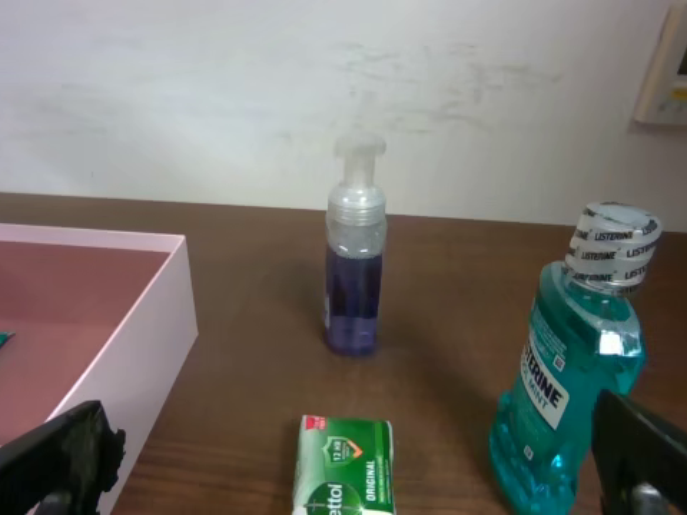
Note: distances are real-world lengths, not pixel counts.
Straight-line distance, the spot at (65, 271) to the spot at (25, 221): 0.27 m.
The spot at (390, 291) is at a depth of 0.46 m.
Seen from the camera, the spot at (25, 221) lies at a depth of 0.56 m.
From where the picture was taken, the spot at (284, 406) is about 0.32 m away.
Going straight from the spot at (390, 291) to the spot at (252, 75) covers 0.31 m.
